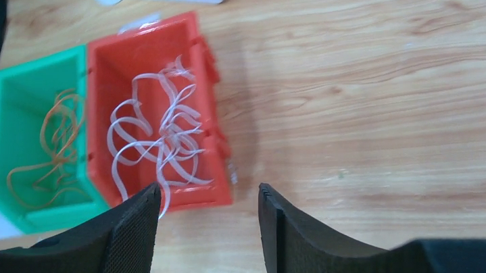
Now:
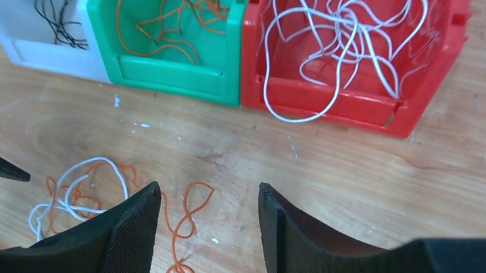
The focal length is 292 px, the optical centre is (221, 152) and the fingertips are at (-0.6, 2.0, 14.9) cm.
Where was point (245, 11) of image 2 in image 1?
[86, 166]
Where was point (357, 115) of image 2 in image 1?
[193, 200]
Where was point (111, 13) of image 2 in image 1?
[5, 190]
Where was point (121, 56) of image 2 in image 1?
[26, 214]
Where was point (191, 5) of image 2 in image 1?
[63, 160]
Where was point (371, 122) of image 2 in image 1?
[204, 201]
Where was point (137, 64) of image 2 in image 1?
[37, 217]
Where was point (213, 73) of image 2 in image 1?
[88, 205]
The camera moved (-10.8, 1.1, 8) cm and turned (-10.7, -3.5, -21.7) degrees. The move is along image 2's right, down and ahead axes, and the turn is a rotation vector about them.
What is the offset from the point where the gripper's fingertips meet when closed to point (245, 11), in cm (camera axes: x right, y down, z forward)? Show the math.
In image 1: (86, 166)
Lens distortion: small
With the camera's turn undone = (86, 166) rotated by (10.7, 3.5, 21.7) degrees = (118, 65)
Parallax in x = 118 - 245 = -127 px
Pixels from centre = 118 - 221 = -103 px
Depth = (focal length × move right - pixels from centre × move ahead) / parallax = (292 × (-10.8) - (-103) × 8) / (-127) = (-3153.6 - (-824)) / (-127) = -2329.6 / (-127) = 18.3 cm
Right of the camera = (x - centre x) × depth / focal length = (245 - 221) × 18.3 / 292 = 1.5 cm
Down from the camera = (y - centre y) × depth / focal length = (11 - 152) × 18.3 / 292 = -8.8 cm
Offset = (right, down, depth) - fingertips = (1.5, -8.8, 18.3) - (-0.6, 2.0, 14.9) = (2.1, -10.8, 3.4) cm
Between the fingers? no
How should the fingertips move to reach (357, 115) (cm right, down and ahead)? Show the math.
In image 1: (193, 200)
Lens distortion: small
With the camera's turn undone = (193, 200) rotated by (10.7, 3.5, 21.7) degrees = (205, 136)
Parallax in x = 205 - 357 = -152 px
Pixels from centre = 205 - 221 = -16 px
Depth = (focal length × move right - pixels from centre × move ahead) / parallax = (292 × (-10.8) - (-16) × 8) / (-152) = (-3153.6 - (-128)) / (-152) = -3025.6 / (-152) = 19.9 cm
Right of the camera = (x - centre x) × depth / focal length = (357 - 221) × 19.9 / 292 = 9.3 cm
Down from the camera = (y - centre y) × depth / focal length = (115 - 152) × 19.9 / 292 = -2.5 cm
Offset = (right, down, depth) - fingertips = (9.3, -2.5, 19.9) - (-0.6, 2.0, 14.9) = (9.9, -4.5, 5.0) cm
Between the fingers? no
